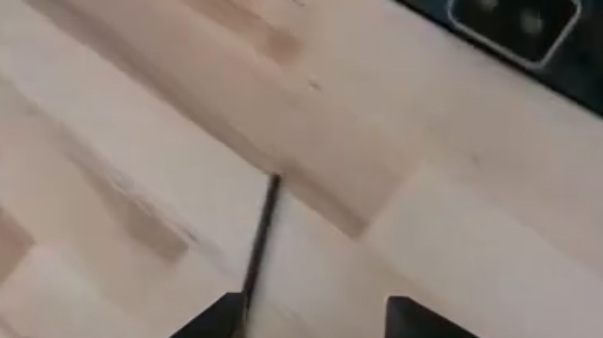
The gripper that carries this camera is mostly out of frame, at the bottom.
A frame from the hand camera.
Distance from the fingertips to the loose brush at (254,249): 12.3 cm.
